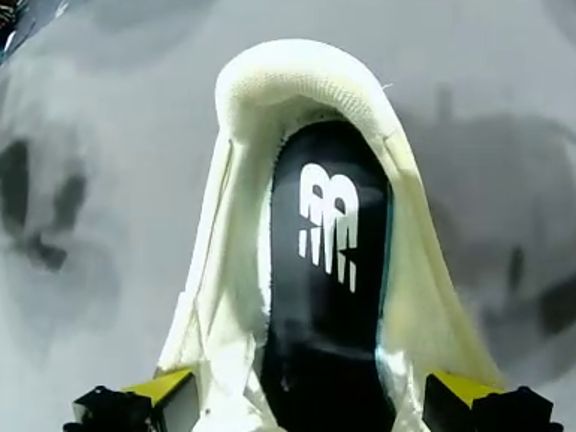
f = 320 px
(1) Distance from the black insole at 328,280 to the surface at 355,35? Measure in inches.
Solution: 6.4 inches
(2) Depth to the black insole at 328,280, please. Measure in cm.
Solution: 14.9 centimetres
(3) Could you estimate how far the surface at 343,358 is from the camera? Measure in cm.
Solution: 13.9 centimetres
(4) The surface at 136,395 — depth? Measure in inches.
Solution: 2.7 inches
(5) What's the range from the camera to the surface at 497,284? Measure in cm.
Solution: 16.6 centimetres
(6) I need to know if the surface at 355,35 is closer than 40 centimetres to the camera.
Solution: Yes
